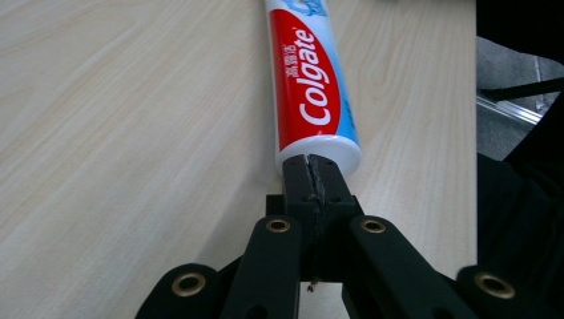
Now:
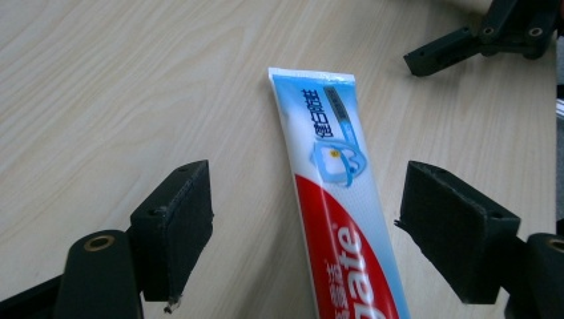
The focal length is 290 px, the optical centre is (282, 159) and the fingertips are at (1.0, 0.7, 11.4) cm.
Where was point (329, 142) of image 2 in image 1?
out of view
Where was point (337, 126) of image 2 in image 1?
out of view
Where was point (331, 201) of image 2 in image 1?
[294, 17]
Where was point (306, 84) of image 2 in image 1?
out of view
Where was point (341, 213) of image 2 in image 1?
[300, 23]
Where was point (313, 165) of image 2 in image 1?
[282, 4]
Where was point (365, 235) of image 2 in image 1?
[317, 36]
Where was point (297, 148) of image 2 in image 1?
out of view
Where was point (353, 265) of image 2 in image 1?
[305, 46]
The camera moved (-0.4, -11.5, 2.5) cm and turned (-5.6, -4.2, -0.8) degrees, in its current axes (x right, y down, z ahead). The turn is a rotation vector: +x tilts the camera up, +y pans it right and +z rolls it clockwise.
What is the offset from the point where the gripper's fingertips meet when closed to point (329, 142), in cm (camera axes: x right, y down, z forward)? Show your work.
Same point in image 1: out of view, so can't triangulate
Depth ≈ 15.2 cm
Right of the camera = (x - centre x) × depth / focal length = (329 - 282) × 15.2 / 290 = 2.5 cm
Down from the camera = (y - centre y) × depth / focal length = (142 - 159) × 15.2 / 290 = -0.9 cm
From the fingertips = (right, down, depth) - fingertips = (2.5, -0.9, 15.2) - (1.0, 0.7, 11.4) = (1.5, -1.6, 3.8) cm
Between the fingers? no
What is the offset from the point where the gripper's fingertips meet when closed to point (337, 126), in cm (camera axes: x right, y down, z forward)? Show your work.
Same point in image 1: out of view, so can't triangulate
Depth ≈ 16.0 cm
Right of the camera = (x - centre x) × depth / focal length = (337 - 282) × 16.0 / 290 = 3.0 cm
Down from the camera = (y - centre y) × depth / focal length = (126 - 159) × 16.0 / 290 = -1.8 cm
From the fingertips = (right, down, depth) - fingertips = (3.0, -1.8, 16.0) - (1.0, 0.7, 11.4) = (2.0, -2.5, 4.6) cm
Between the fingers? no
